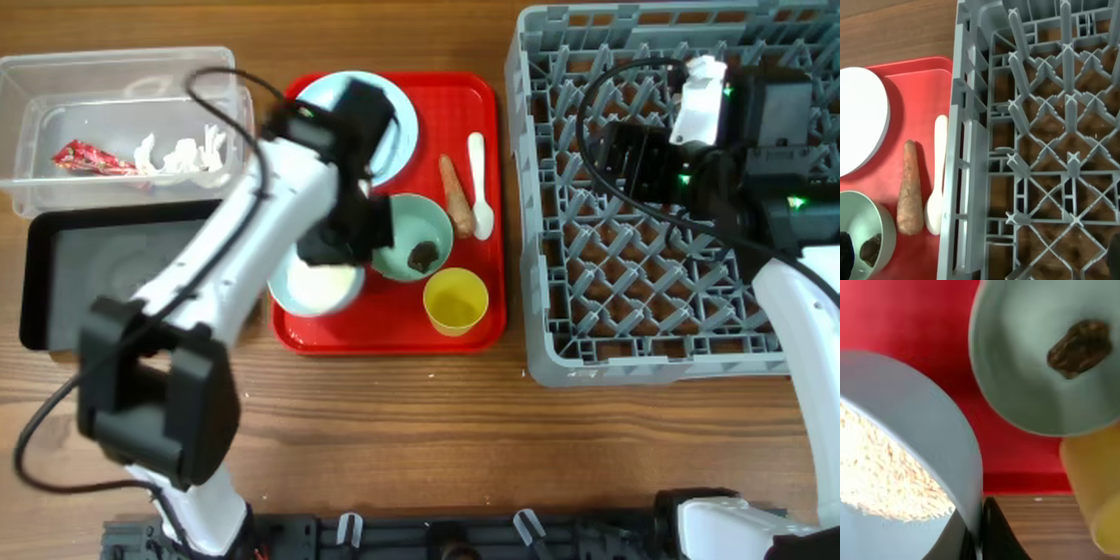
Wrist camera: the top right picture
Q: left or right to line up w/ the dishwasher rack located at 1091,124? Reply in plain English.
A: To center on the dishwasher rack located at 1091,124, the arm must translate right.
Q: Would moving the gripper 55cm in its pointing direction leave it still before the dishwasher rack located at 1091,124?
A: no
